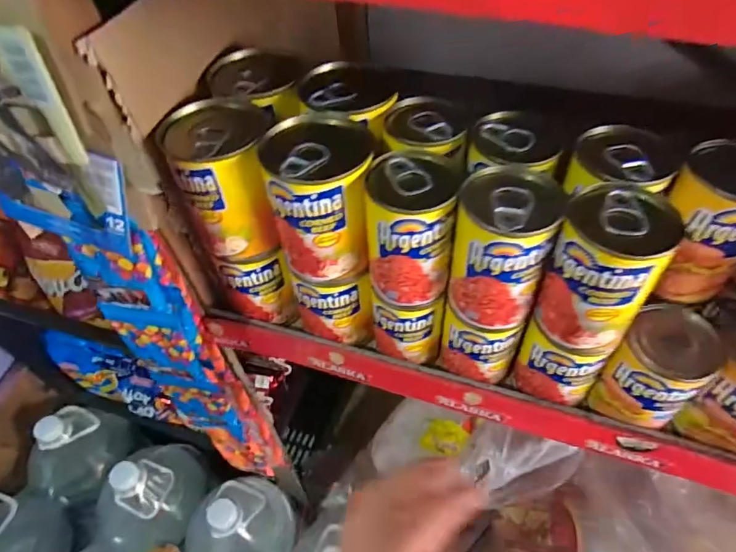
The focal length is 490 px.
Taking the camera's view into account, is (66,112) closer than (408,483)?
Yes

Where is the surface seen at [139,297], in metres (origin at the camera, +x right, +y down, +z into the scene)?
(-0.143, 0.014, 0.305)

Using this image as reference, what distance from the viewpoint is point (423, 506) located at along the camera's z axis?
25.2cm

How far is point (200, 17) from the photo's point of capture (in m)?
0.330

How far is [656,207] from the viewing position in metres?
0.245

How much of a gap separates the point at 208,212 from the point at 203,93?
0.091 m

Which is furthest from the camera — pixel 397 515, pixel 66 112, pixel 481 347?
pixel 481 347

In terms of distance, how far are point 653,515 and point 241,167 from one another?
0.671m

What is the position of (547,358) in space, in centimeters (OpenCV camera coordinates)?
(11.5, 5.2, 31.0)

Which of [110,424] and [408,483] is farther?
[110,424]

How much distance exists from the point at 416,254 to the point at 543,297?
0.083m

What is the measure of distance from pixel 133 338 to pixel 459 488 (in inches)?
9.84

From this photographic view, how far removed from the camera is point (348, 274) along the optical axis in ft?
1.065

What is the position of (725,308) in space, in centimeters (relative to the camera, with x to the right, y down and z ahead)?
(23.8, 2.2, 32.4)

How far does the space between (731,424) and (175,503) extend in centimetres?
77.8

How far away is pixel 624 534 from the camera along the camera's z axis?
0.664 m

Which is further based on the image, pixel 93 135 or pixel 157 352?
pixel 157 352

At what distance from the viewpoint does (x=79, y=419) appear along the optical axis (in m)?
0.837

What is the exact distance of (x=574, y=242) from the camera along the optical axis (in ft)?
0.794

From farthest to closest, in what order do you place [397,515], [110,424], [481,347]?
[110,424] > [481,347] > [397,515]

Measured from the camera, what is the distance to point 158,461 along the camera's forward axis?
817mm

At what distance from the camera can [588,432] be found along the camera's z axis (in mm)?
327

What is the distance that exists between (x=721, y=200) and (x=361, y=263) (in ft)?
0.670
